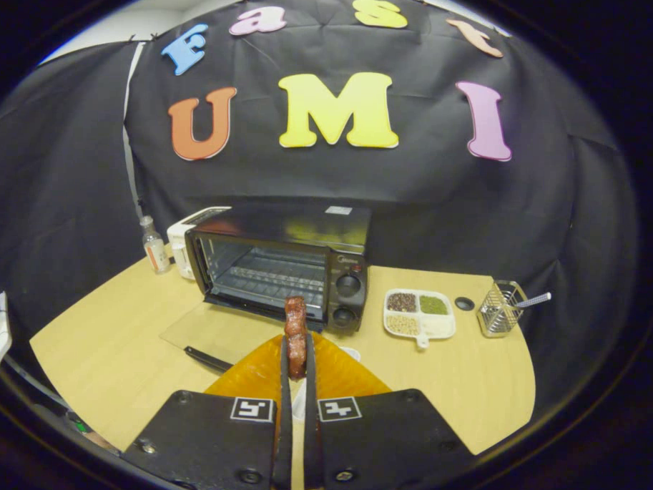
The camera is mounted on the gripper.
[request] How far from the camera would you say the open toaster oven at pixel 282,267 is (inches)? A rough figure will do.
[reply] Roughly 21 inches from the viewpoint.
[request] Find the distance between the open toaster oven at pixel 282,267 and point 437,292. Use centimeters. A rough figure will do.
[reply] Around 39 centimeters, point to point.
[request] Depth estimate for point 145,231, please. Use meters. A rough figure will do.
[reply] That's 0.50 meters.
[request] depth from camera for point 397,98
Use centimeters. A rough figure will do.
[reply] Roughly 51 centimeters.
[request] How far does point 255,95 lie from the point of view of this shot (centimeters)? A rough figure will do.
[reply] Estimated at 56 centimeters.
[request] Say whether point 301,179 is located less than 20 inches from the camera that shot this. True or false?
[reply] false
